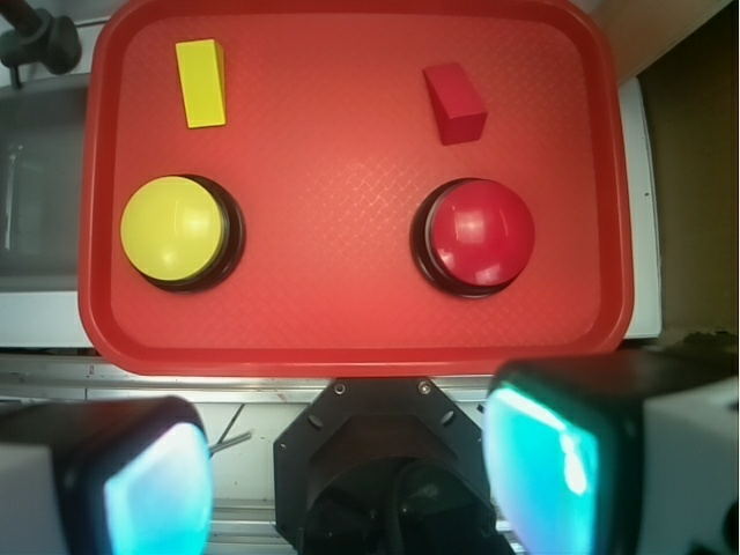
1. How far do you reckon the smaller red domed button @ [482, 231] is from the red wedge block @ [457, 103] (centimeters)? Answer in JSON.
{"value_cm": 10.6}
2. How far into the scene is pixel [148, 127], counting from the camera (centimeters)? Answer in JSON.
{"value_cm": 30.1}
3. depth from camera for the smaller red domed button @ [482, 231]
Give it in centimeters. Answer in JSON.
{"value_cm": 26.7}
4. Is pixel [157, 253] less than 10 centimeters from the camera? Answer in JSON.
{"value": false}
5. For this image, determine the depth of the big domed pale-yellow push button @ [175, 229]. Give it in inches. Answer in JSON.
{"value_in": 10.3}
